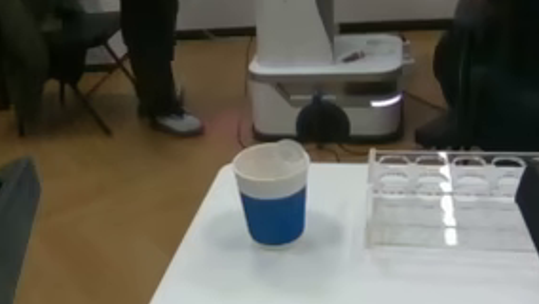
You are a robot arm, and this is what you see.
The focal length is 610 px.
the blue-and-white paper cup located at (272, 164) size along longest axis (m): 0.105
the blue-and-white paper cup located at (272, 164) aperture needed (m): 0.063
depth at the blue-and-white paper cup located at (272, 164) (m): 0.640
